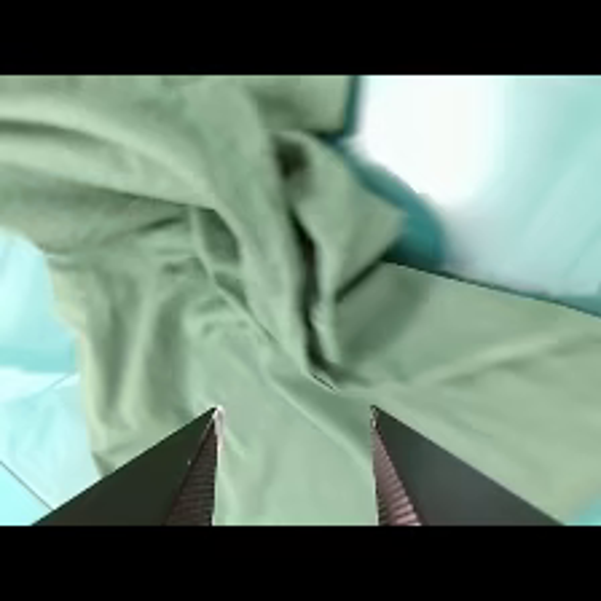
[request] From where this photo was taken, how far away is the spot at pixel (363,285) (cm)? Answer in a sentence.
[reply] From the viewpoint of this photo, the spot at pixel (363,285) is 34.8 centimeters away.
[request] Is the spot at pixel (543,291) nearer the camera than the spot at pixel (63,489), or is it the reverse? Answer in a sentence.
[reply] The nearer to the camera, of the spot at pixel (543,291) and the spot at pixel (63,489), is the spot at pixel (543,291).
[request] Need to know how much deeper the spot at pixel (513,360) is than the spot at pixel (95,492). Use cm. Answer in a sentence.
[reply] Measured from the camera, the spot at pixel (513,360) sits behind the spot at pixel (95,492) by 21.8 centimeters.
